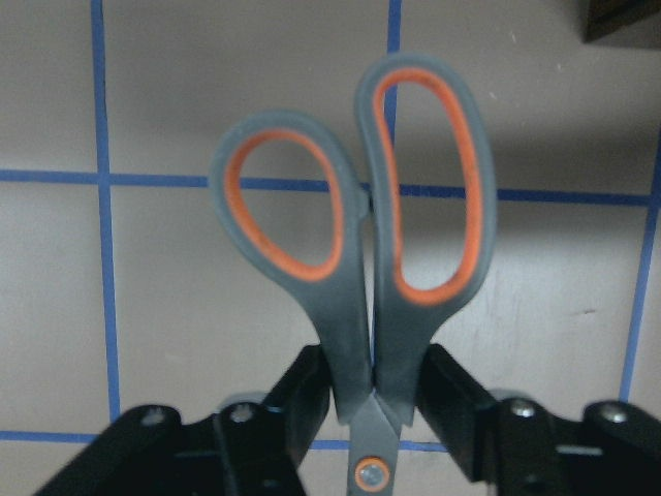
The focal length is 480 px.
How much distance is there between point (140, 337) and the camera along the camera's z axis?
0.42m

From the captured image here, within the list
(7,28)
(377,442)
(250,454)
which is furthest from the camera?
(7,28)

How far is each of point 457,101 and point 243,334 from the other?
30.3 centimetres

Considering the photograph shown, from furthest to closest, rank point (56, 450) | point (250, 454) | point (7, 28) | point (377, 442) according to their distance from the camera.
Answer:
point (56, 450) → point (7, 28) → point (377, 442) → point (250, 454)

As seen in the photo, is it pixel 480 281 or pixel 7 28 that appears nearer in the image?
pixel 480 281

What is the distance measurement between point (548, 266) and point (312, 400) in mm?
359

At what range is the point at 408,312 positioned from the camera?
12.8 cm

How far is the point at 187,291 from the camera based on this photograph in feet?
1.37

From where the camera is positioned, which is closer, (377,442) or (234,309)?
(377,442)

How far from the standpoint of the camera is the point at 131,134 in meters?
0.40

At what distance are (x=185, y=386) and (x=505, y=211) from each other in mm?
321

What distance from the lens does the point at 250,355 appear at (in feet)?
1.38

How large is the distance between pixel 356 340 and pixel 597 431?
59 mm

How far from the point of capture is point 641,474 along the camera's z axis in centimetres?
9.1

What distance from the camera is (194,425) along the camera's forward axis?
10.6 centimetres

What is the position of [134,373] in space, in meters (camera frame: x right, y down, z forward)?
(-0.177, 0.112, 0.423)

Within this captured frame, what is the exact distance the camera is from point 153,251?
0.41 metres

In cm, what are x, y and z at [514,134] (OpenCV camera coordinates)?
(15.5, -9.7, 41.2)

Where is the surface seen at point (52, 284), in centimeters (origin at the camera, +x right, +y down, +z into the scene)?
(-24.6, 3.3, 41.5)

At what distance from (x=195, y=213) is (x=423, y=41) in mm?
242

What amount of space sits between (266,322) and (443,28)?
293 mm

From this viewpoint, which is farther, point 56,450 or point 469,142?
point 56,450

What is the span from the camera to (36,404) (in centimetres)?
42.4
